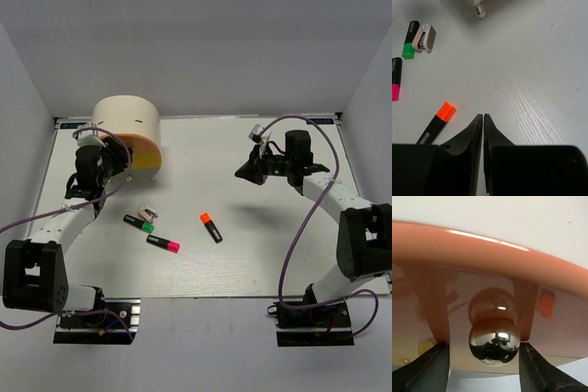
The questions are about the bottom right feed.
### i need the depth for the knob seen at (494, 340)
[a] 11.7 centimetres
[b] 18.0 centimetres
a

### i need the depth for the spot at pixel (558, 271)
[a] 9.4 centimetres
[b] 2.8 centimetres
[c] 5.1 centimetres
a

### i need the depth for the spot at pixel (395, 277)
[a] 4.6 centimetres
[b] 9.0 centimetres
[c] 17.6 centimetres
b

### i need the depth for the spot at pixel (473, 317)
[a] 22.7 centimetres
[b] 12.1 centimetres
b

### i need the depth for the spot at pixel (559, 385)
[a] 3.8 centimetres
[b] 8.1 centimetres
b

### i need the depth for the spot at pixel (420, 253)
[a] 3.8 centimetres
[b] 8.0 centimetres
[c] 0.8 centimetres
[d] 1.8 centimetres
b

